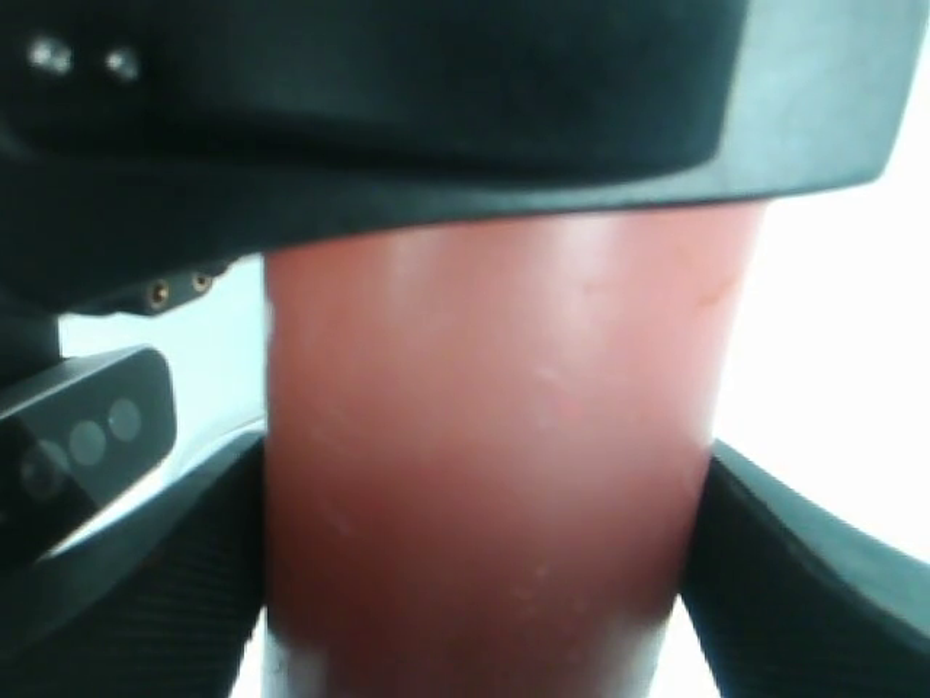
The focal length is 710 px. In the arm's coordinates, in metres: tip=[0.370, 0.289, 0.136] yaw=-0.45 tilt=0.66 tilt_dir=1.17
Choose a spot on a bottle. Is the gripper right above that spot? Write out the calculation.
Bottle: pixel (494, 407)
Spot straight below the gripper: (475, 533)
Error right in the image ≈ 0.002 m
Error up in the image ≈ 0.010 m
Image right, in the arm's axes = (cos(yaw), sin(yaw)) = (cos(-0.45), sin(-0.45)) = (0.900, -0.435)
Image up, in the arm's axes = (-sin(yaw), cos(yaw)) = (0.435, 0.900)
Move = error right · image right + error up · image up = 0.002 · (0.900, -0.435) + 0.010 · (0.435, 0.900) = (0.006, 0.008) m
Goal = tip + move = (0.370, 0.289) + (0.006, 0.008) = (0.376, 0.297) m
Length of the move = √(0.006² + 0.008²) = 0.010 m
Lined up (within 0.02 m)? 0.010 < 0.02, so yes
